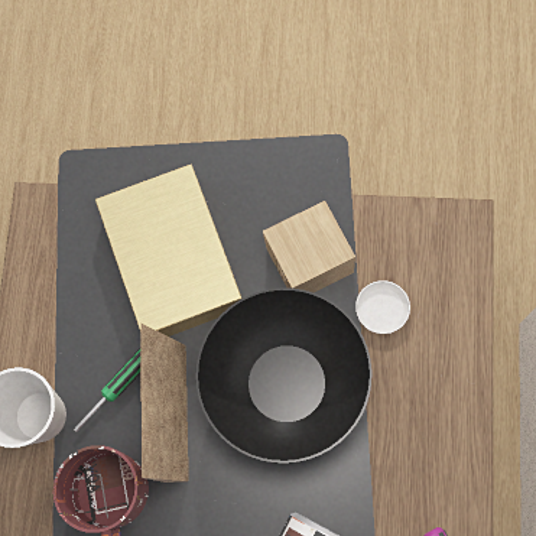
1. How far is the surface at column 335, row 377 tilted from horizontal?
about 37 deg
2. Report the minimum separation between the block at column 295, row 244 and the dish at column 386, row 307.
about 2.3 cm
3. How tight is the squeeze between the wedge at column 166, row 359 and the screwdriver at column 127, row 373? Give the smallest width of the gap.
about 0.6 cm
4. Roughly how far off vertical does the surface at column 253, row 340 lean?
about 51 deg
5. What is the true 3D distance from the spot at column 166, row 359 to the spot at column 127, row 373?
about 6.5 cm
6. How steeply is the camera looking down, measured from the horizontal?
about 74 deg
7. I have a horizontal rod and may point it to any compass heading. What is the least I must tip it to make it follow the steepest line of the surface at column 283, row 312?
about 53 deg
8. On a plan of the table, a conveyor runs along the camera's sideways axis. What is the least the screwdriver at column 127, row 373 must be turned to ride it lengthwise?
about 48 deg
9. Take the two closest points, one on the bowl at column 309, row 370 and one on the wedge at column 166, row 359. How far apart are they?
about 3.2 cm
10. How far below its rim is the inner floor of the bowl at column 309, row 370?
about 7.3 cm
